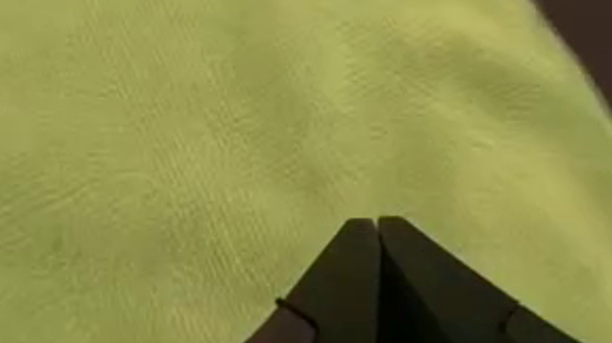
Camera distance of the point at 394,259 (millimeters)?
88 millimeters
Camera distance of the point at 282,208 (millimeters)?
156 millimeters
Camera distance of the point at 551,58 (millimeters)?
172 millimeters
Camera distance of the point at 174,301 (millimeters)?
149 millimeters
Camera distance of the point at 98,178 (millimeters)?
155 millimeters
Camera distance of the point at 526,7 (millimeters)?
175 millimeters
